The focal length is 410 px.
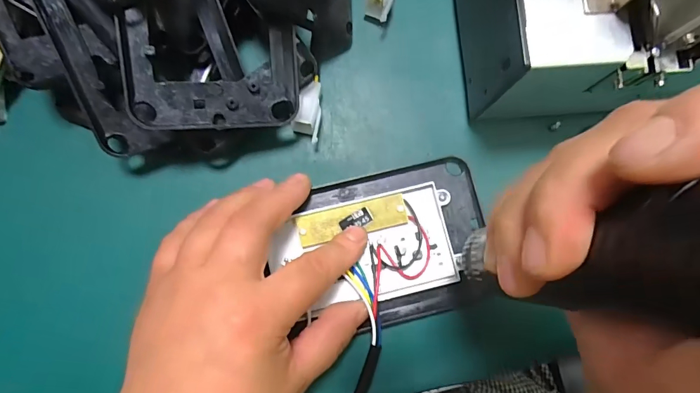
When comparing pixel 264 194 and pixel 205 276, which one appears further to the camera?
pixel 264 194

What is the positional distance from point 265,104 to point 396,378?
17.6 centimetres

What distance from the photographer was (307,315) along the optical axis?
0.230 metres

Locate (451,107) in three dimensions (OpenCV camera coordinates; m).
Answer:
(0.064, -0.057, 0.258)

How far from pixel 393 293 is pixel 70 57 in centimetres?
21.8

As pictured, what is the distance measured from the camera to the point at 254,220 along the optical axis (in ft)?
0.668

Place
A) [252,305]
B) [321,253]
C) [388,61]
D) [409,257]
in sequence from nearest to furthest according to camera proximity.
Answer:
[252,305], [321,253], [409,257], [388,61]

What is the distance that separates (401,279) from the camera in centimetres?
23.8

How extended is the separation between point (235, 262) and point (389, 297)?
94 millimetres

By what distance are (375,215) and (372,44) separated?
11.3 cm

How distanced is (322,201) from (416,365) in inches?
4.41

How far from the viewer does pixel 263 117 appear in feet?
0.762

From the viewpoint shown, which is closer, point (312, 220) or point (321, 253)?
point (321, 253)

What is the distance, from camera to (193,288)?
0.187 meters

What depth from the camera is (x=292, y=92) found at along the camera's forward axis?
229 mm

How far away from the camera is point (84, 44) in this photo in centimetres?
21.7

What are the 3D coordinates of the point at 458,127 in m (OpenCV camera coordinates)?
(0.069, -0.044, 0.257)

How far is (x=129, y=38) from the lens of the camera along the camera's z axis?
0.668 ft

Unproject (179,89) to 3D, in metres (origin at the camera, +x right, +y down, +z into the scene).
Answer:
(-0.091, -0.057, 0.216)

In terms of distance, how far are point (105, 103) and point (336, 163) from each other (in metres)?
0.134

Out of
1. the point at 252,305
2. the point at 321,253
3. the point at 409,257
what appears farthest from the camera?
the point at 409,257

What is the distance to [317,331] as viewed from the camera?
214 millimetres
